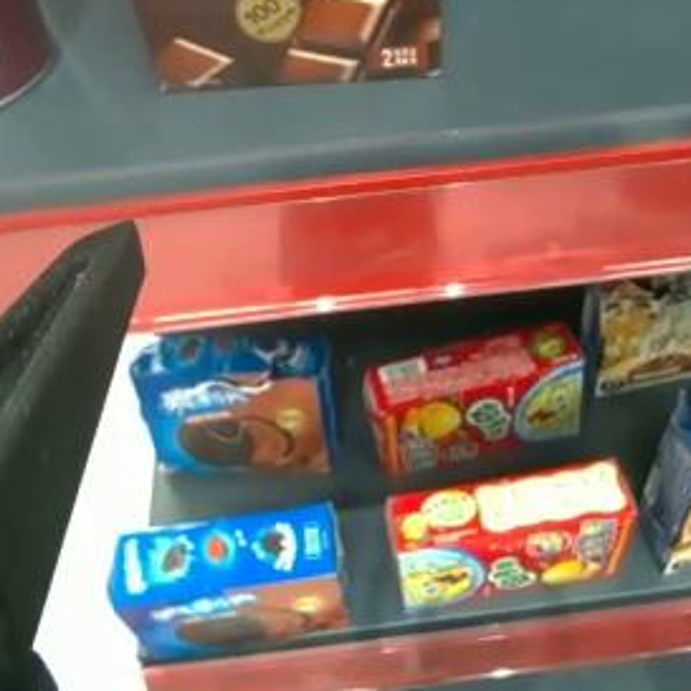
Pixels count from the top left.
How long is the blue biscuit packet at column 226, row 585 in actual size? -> 14.4 cm
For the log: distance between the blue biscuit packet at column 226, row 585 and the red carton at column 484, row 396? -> 22.3 cm
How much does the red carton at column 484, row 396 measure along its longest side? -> 15.7 cm
